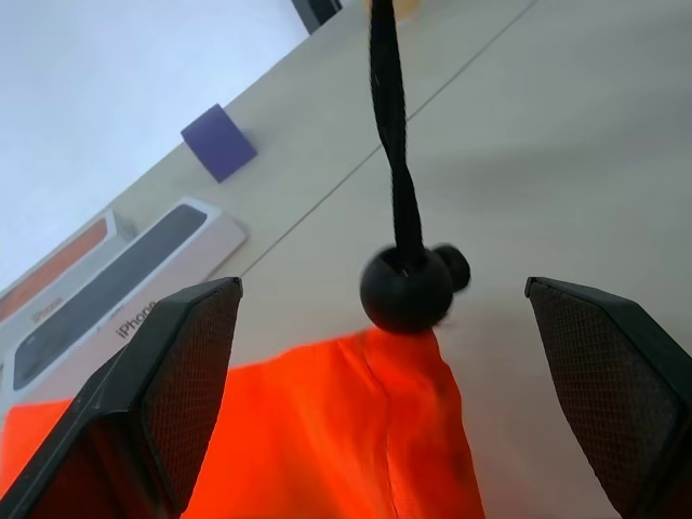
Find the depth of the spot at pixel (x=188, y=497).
71 mm

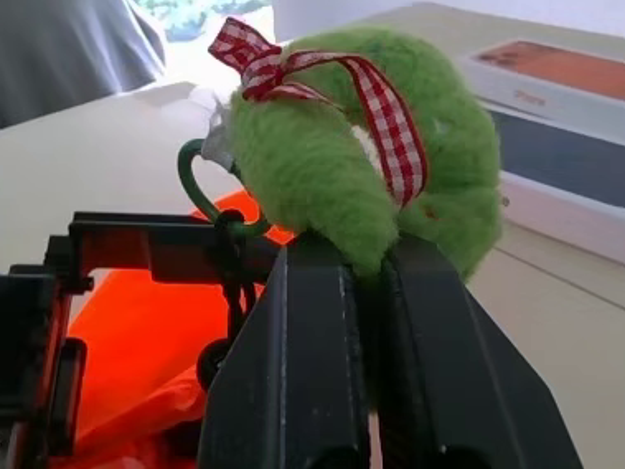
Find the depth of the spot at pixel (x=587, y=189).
357 mm

